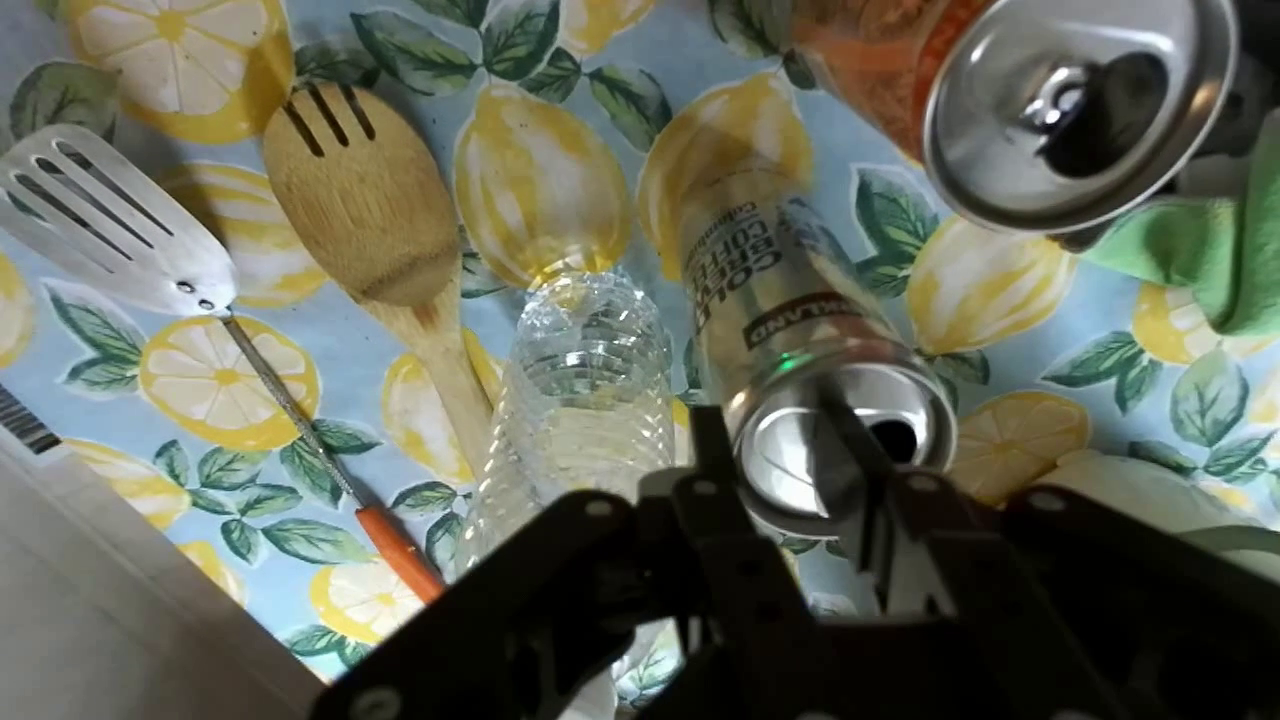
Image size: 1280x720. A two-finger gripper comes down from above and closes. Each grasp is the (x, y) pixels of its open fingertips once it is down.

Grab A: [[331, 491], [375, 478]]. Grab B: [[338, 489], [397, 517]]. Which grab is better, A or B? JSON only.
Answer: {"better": "A", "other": "finger_hits_object"}

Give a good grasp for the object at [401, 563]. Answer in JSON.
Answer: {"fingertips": [[325, 485], [370, 470]]}

